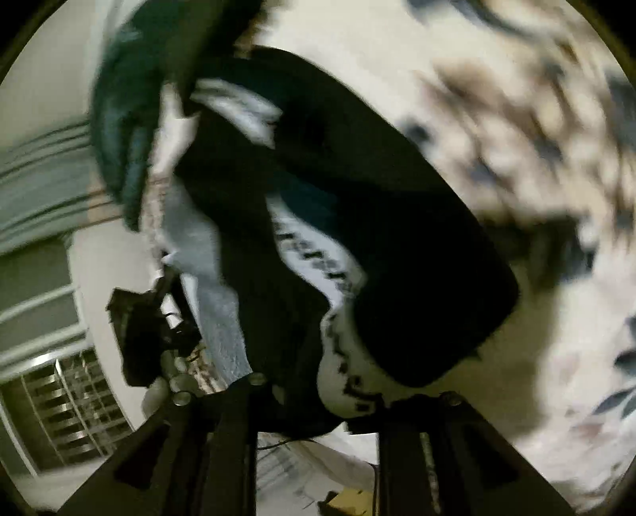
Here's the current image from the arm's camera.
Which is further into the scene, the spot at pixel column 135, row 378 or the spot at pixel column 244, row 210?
the spot at pixel column 135, row 378
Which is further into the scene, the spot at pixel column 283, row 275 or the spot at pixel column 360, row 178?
the spot at pixel column 283, row 275
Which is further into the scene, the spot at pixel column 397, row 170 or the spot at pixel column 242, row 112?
the spot at pixel column 242, row 112
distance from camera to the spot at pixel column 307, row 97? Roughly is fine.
12 centimeters
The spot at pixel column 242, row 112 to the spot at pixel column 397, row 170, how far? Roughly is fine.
12 centimeters
